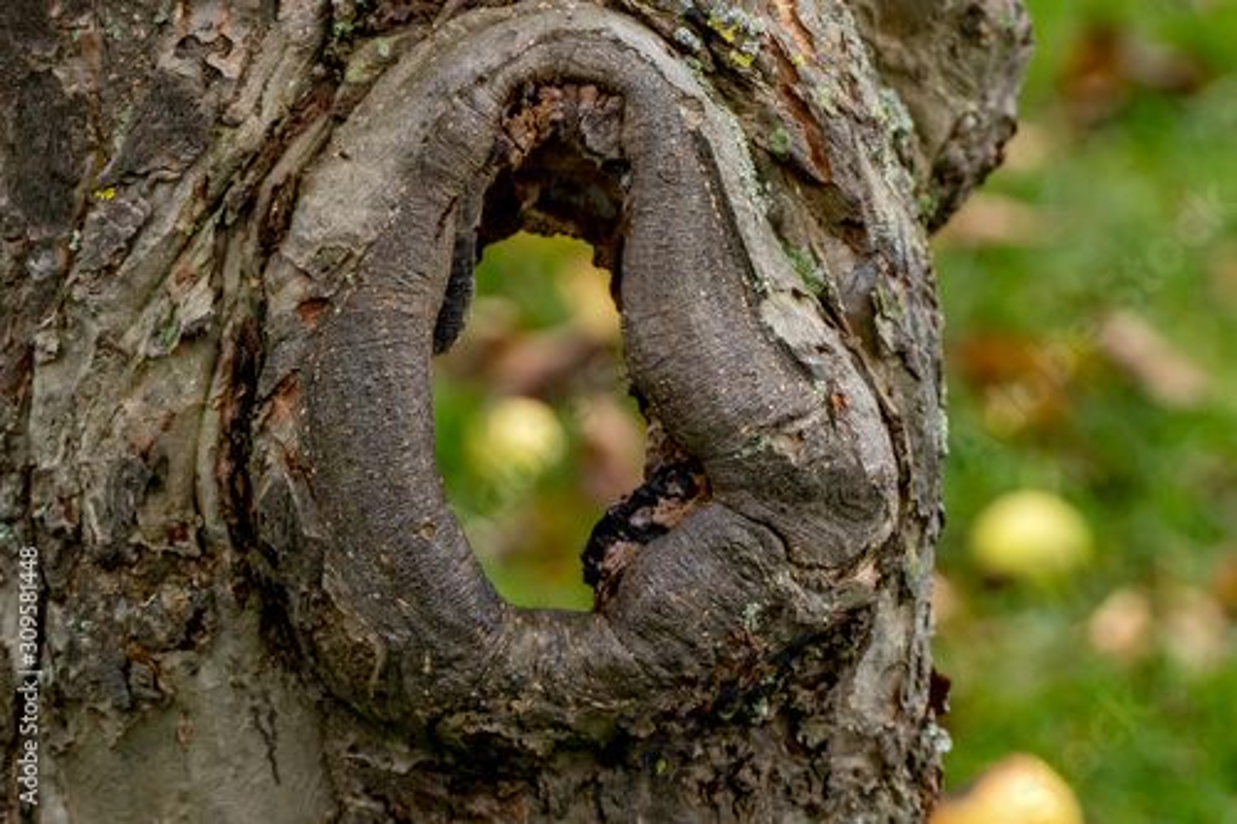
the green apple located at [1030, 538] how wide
roughly 7.2 cm
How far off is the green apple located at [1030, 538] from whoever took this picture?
roughly 114.7 cm
